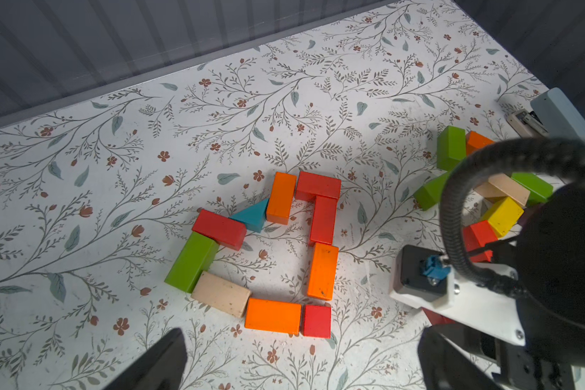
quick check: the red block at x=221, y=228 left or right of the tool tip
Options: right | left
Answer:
left
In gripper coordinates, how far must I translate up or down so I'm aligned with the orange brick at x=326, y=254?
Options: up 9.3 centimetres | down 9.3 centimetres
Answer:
down 9.3 centimetres
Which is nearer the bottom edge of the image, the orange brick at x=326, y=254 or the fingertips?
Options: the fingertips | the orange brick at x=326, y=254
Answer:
the fingertips
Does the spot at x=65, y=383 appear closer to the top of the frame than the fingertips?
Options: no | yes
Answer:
no
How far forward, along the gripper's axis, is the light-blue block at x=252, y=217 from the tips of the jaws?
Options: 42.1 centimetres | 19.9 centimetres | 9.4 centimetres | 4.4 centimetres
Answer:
19.9 centimetres
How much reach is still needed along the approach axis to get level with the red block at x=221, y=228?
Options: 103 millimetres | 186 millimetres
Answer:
186 millimetres
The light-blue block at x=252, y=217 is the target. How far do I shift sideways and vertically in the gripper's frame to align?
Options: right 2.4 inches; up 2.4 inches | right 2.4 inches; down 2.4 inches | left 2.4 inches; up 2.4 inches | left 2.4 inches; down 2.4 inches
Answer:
left 2.4 inches; down 2.4 inches
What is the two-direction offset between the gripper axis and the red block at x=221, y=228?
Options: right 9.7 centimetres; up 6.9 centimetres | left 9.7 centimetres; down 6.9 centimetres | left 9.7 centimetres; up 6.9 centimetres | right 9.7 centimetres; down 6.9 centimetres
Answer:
left 9.7 centimetres; down 6.9 centimetres
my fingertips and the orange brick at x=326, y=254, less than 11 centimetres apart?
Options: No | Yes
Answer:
No
